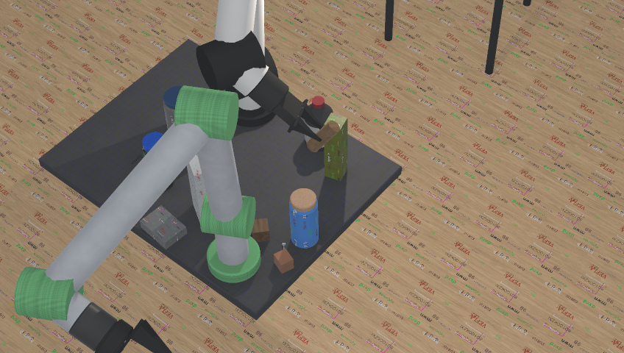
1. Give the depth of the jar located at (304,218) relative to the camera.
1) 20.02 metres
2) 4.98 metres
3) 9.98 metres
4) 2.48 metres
4) 2.48 metres
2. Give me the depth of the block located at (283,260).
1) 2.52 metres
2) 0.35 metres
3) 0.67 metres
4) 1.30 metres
1) 2.52 metres
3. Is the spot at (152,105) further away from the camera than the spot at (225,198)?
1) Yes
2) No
1) Yes
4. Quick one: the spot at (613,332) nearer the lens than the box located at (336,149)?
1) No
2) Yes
1) No
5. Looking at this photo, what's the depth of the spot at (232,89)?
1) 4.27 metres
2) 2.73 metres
2) 2.73 metres
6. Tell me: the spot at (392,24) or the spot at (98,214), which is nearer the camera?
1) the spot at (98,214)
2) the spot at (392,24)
1) the spot at (98,214)
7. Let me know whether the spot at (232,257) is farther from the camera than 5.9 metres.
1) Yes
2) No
2) No
